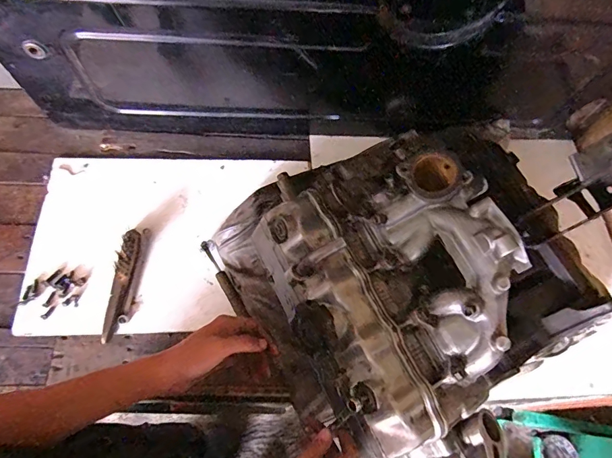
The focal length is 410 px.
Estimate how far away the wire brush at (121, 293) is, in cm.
73.5
